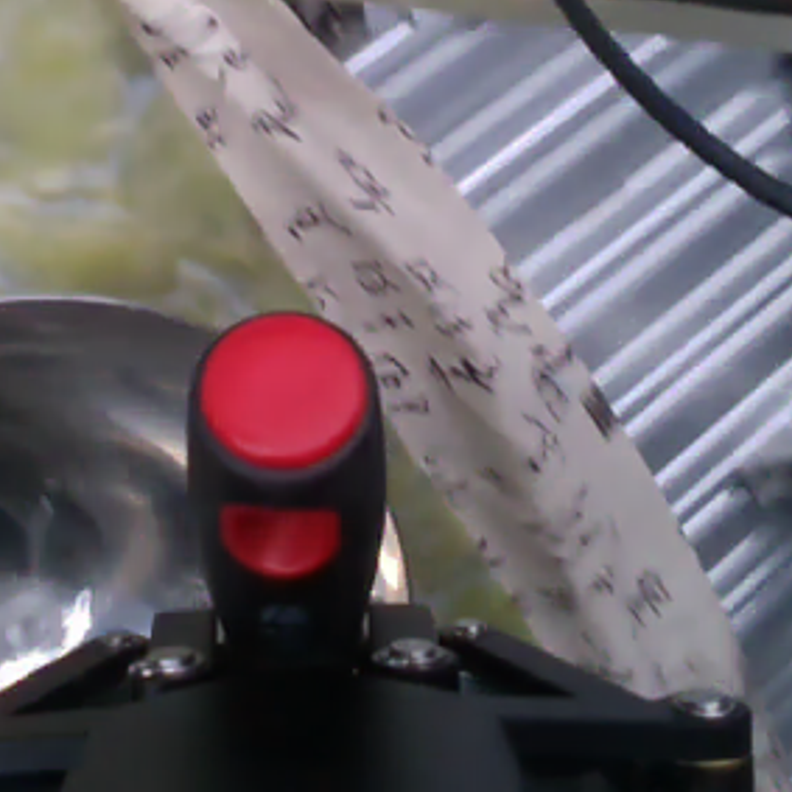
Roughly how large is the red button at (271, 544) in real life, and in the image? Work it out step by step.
Actual size ≈ 1.2 cm
Endpoints: (225, 544), (337, 544)
Apparent size = 337 − 225 = 112 px
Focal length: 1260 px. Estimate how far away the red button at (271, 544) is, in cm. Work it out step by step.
Distance = focal length × actual size ÷ apparent size = 1260 × 1.2 ÷ 112 = 13.5 cm
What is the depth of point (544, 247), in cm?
62.1
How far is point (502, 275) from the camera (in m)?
0.608
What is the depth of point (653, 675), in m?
0.728
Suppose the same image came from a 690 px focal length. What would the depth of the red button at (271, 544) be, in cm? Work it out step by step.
Distance = focal length × actual size ÷ apparent size = 690 × 1.2 ÷ 112 = 7.4 cm
